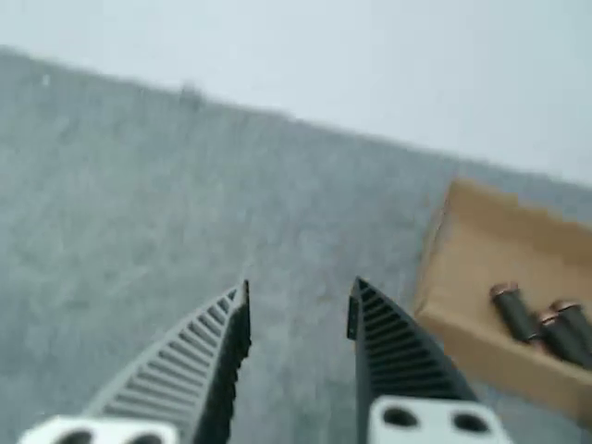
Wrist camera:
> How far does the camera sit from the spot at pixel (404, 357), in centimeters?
Roughly 8.6 centimeters
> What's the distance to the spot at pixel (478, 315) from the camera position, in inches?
Roughly 11.7 inches
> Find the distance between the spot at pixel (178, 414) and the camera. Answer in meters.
Roughly 0.075 meters
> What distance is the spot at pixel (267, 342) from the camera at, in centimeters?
Roughly 24.8 centimeters
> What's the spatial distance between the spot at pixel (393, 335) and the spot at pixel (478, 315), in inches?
Roughly 9.2 inches
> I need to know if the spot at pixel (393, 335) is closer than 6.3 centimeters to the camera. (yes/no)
No
